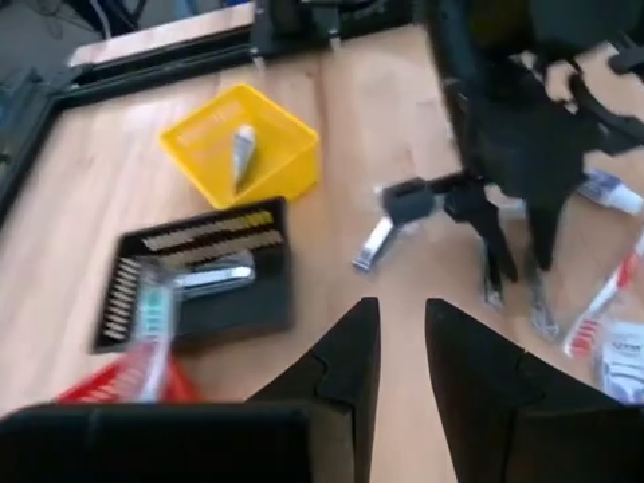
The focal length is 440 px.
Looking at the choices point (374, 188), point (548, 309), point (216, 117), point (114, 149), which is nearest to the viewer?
point (548, 309)

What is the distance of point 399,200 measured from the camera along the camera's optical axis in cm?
28.6

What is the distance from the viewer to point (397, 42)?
0.548 metres

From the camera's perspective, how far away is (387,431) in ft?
0.945

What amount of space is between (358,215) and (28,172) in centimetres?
45.0

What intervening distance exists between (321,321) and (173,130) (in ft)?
0.855

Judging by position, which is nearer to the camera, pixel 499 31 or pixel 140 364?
pixel 499 31

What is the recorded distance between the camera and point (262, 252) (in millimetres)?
404

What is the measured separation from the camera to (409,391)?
29.9cm

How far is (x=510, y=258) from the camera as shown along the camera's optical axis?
311 mm

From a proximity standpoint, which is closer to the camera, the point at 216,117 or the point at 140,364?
the point at 140,364

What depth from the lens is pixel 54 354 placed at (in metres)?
0.406

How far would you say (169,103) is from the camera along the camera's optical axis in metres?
0.601

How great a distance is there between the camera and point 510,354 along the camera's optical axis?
7.1 centimetres

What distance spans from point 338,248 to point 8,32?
12.184 ft

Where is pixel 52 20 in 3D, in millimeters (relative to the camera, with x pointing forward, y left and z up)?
(3059, 1774, 1466)

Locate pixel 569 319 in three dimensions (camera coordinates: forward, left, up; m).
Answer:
(0.295, -0.178, -0.056)

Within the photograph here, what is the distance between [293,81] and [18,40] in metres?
3.296

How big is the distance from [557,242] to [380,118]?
0.232m

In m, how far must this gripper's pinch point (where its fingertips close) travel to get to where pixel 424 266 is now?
0.253

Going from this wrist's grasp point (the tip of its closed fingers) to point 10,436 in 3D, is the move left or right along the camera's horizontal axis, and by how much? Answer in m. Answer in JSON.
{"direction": "left", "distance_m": 0.046}

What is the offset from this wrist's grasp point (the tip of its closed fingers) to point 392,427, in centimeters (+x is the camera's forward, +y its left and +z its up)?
(18.1, -2.7, -10.6)

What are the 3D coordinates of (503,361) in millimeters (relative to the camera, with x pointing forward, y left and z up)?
(68, -30, -20)

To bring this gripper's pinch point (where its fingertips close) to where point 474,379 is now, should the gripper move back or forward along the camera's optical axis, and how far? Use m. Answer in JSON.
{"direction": "back", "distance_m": 0.039}

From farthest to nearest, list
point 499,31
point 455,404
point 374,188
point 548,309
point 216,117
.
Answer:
point 216,117 → point 374,188 → point 548,309 → point 499,31 → point 455,404

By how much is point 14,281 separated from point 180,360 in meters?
0.237
